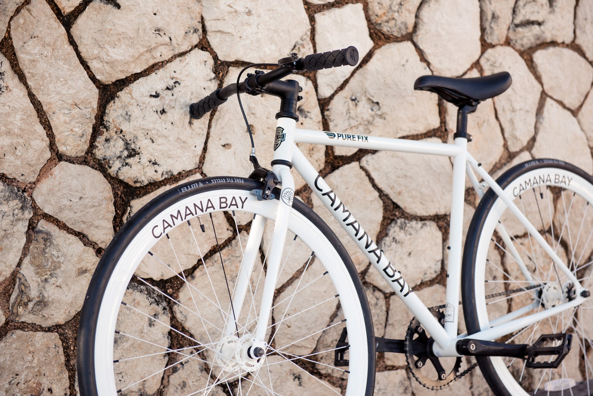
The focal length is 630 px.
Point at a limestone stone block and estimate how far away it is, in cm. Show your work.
Pixel: (157, 122)
Opposite edges: (117, 176), (208, 54)
Apparent span = √((208 - 117)² + (176 - 54)²) = 152 px
Physical span ≈ 32.8 cm
Depth = focal length × physical span / apparent span = 630 × 32.8 / 152 = 135.9 cm
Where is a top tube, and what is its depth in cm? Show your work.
Pixel: (376, 143)
Opposite edges: (294, 134), (465, 150)
Apparent span = √((465 - 294)² + (150 - 134)²) = 172 px
Physical span ≈ 35.6 cm
Depth = focal length × physical span / apparent span = 630 × 35.6 / 172 = 130.4 cm
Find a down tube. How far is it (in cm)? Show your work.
Pixel: (369, 249)
Opposite edges: (294, 147), (447, 343)
Apparent span = √((447 - 294)² + (343 - 147)²) = 249 px
Physical span ≈ 50.9 cm
Depth = focal length × physical span / apparent span = 630 × 50.9 / 249 = 128.8 cm
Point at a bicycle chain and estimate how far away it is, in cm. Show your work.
Pixel: (475, 363)
Opposite edges: (416, 379), (540, 284)
Apparent span = √((540 - 416)² + (379 - 284)²) = 156 px
Physical span ≈ 34.3 cm
Depth = focal length × physical span / apparent span = 630 × 34.3 / 156 = 138.5 cm
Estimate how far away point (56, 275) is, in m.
1.267
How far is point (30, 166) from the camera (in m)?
1.252
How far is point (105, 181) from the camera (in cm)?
131.5
